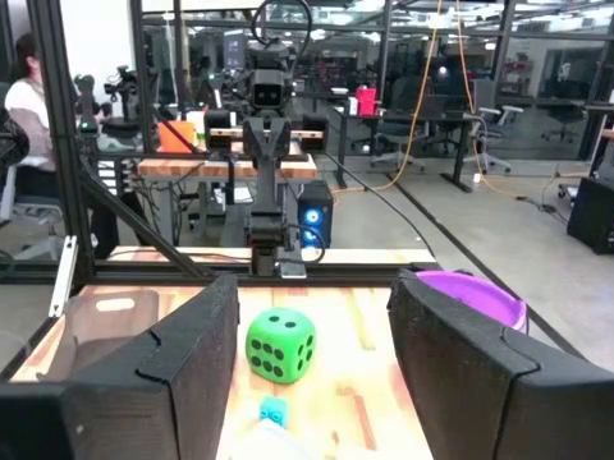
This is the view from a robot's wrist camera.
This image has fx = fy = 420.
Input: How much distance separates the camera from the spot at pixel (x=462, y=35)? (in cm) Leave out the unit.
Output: 438.5
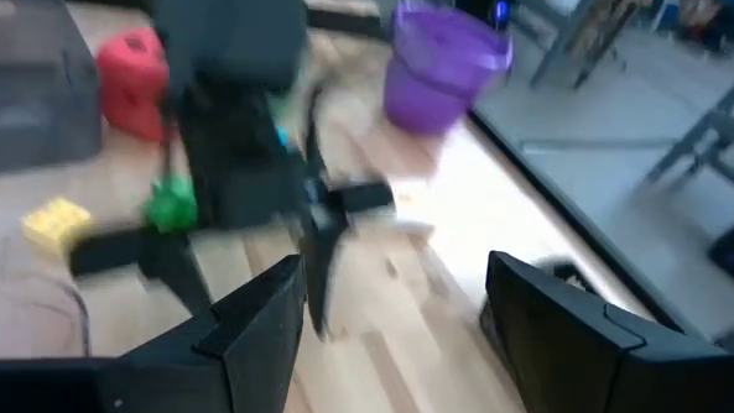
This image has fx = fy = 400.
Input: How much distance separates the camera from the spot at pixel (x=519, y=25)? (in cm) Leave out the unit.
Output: 333.8
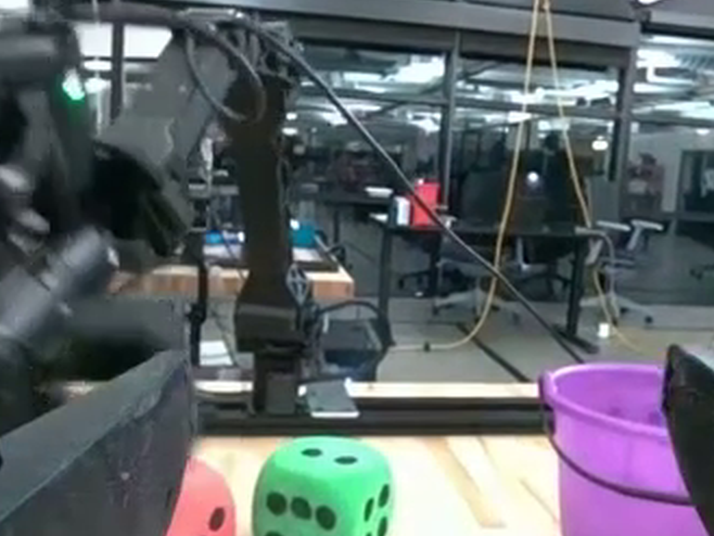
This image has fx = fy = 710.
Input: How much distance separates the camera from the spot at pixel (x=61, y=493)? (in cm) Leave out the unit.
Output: 7.0
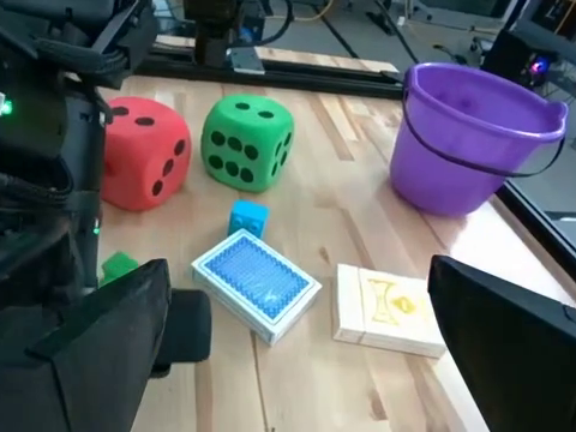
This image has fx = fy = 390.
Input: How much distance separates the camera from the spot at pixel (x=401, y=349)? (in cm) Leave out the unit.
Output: 31.7
